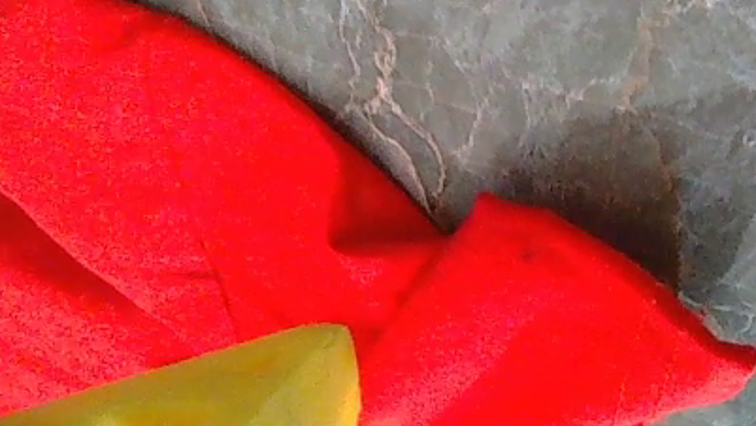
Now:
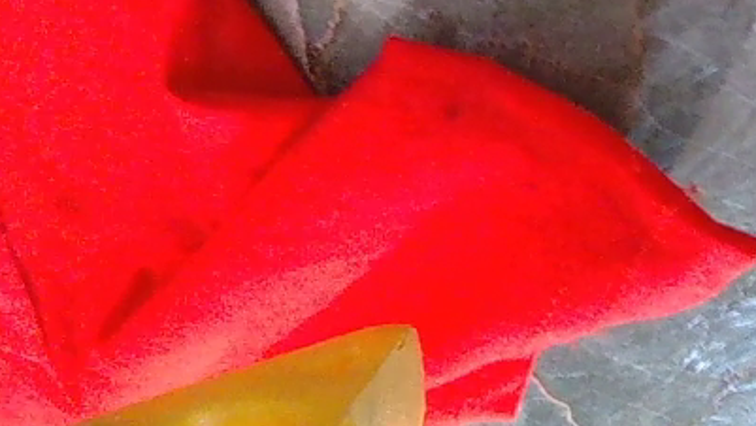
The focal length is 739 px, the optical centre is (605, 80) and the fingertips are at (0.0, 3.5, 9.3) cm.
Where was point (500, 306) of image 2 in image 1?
[578, 400]
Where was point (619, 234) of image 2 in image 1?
[655, 347]
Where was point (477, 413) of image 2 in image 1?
out of view
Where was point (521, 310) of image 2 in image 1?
[600, 400]
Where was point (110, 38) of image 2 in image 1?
[290, 205]
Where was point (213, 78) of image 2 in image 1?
[362, 230]
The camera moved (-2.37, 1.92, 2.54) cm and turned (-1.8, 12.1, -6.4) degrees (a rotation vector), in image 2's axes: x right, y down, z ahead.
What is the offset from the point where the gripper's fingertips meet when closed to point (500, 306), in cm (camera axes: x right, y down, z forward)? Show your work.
In image 1: (578, 400)
Lens distortion: small
With the camera's turn undone = (578, 400) rotated by (1.8, -12.1, 6.4) degrees = (384, 370)
Parallax in x = 384 - 500 = -116 px
Pixels from centre = 384 - 605 = -221 px
Depth = (focal length * move right - pixels from centre * move ahead) / parallax = (739 * (-2.37) - (-221) * 2.54) / (-116) = (-1751.43 - (-561.34)) / (-116) = -1190.09 / (-116) = 10.3 cm
Right of the camera = (x - centre x) * depth / focal length = (500 - 605) * 10.3 / 739 = -1.5 cm
Down from the camera = (y - centre y) * depth / focal length = (306 - 80) * 10.3 / 739 = 3.1 cm
Offset = (right, down, depth) - fingertips = (-1.5, 3.1, 10.3) - (0.0, 3.5, 9.3) = (-1.5, -0.4, 1.0) cm
Would closing now pinch that exact spot? maybe
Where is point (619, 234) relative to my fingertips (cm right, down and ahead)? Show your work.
In image 1: (655, 347)
Lens distortion: small
With the camera's turn undone = (655, 347) rotated by (1.8, -12.1, 6.4) degrees = (470, 319)
Parallax in x = 470 - 619 = -149 px
Pixels from centre = 470 - 605 = -135 px
Depth = (focal length * move right - pixels from centre * move ahead) / parallax = (739 * (-2.37) - (-135) * 2.54) / (-149) = (-1751.43 - (-342.9)) / (-149) = -1408.53 / (-149) = 9.5 cm
Right of the camera = (x - centre x) * depth / focal length = (619 - 605) * 9.5 / 739 = 0.2 cm
Down from the camera = (y - centre y) * depth / focal length = (234 - 80) * 9.5 / 739 = 2.0 cm
Offset = (right, down, depth) - fingertips = (0.2, 2.0, 9.5) - (0.0, 3.5, 9.3) = (0.2, -1.5, 0.2) cm
Would closing now pinch that exact spot? maybe
